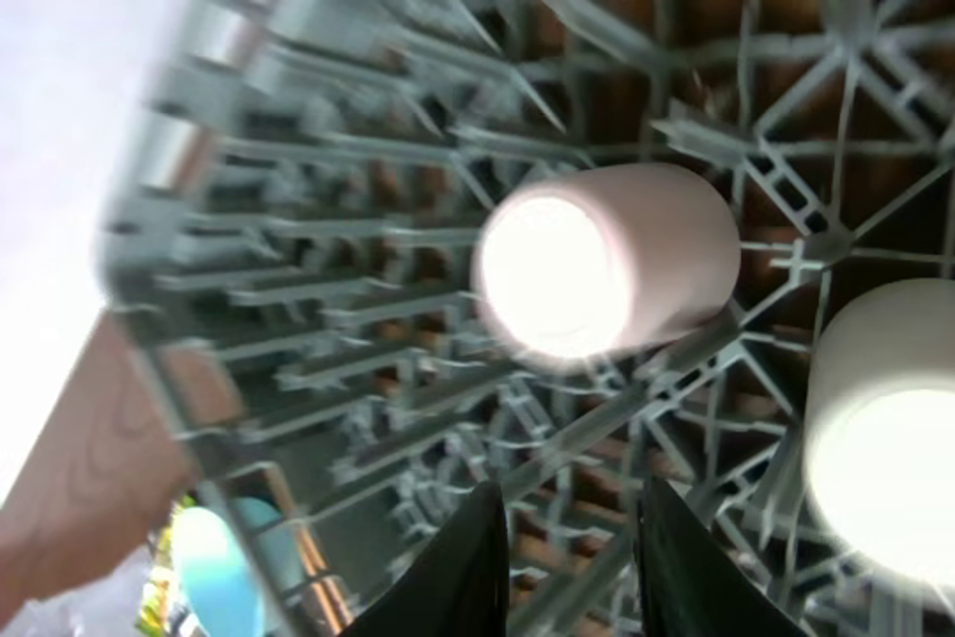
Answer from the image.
Only counting the approach direction, the cup at x=936, y=425 is forward of the fingertip plane by 3.7 cm.
In the end effector frame, the vertical misalignment between the approach axis and the pink bowl at x=609, y=257 is 1.8 cm up.
From the lens, the pink bowl at x=609, y=257 is about 16.6 cm away.
Compared with the fingertips, the cup at x=936, y=425 sits off to the side by 8.6 cm to the right.
Seen from the wrist camera, the pink bowl at x=609, y=257 is offset from the fingertips by 1.4 cm to the right.
